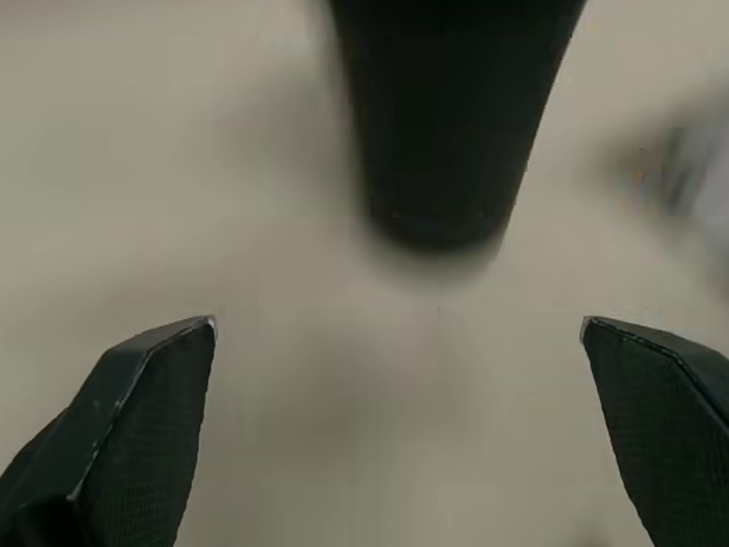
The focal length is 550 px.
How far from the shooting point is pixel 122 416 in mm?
64

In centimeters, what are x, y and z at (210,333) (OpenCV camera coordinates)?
(-2.8, 1.1, 10.2)

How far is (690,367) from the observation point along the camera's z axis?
0.073 metres

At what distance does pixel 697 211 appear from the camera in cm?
22.2

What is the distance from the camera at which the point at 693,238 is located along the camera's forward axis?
219mm

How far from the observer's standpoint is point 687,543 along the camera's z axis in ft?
0.234

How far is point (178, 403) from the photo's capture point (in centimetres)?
8.2

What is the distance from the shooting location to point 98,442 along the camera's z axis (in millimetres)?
60

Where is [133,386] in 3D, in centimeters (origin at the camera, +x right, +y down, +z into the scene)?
(-2.9, 1.4, 6.7)

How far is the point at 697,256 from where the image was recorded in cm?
21.4

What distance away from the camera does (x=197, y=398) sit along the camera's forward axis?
0.093m

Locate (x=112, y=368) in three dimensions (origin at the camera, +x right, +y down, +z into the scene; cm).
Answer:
(-3.3, 1.2, 7.1)
